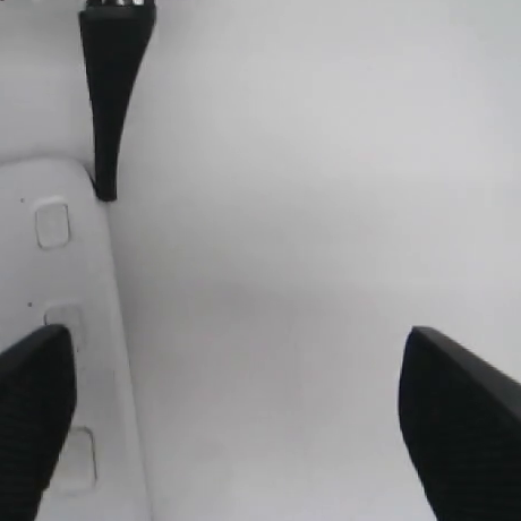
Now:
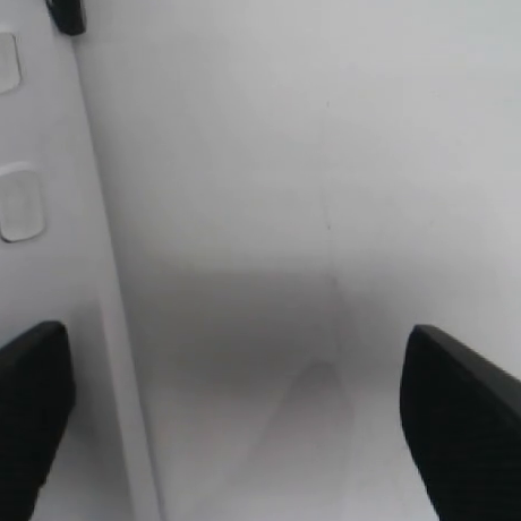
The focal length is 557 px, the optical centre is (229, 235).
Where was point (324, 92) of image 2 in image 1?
[299, 270]
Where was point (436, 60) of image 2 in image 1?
[380, 250]
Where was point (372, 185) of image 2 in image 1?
[334, 341]
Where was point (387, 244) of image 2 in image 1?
[346, 387]
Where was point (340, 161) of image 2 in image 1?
[311, 322]
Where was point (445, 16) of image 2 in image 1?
[385, 218]
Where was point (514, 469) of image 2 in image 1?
on the gripper
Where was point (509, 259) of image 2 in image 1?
hidden
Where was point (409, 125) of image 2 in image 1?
[361, 297]
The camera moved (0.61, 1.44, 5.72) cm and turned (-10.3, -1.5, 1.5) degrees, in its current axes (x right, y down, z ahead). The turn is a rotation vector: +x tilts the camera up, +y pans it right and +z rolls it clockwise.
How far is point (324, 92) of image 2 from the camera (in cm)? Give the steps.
In image 1: (299, 270)
Lens distortion: small
With the camera's turn undone = (299, 270) rotated by (10.3, 1.5, -1.5) degrees = (314, 167)
Disparity in y = 167 - 92 = 75 px
Pixels from centre = 167 - 235 = -68 px
Depth = (focal length * move down - pixels from centre * move ahead) / disparity = (557 * 1.44 - (-68) * 5.72) / 75 = (802.08 - (-388.96)) / 75 = 1191.04 / 75 = 15.9 cm
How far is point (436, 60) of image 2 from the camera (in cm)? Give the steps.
In image 1: (380, 250)
Lens distortion: small
With the camera's turn undone = (380, 250) rotated by (10.3, 1.5, -1.5) degrees = (397, 145)
Disparity in y = 145 - 60 = 85 px
Pixels from centre = 145 - 235 = -90 px
Depth = (focal length * move down - pixels from centre * move ahead) / disparity = (557 * 1.44 - (-90) * 5.72) / 85 = (802.08 - (-514.8)) / 85 = 1316.88 / 85 = 15.5 cm
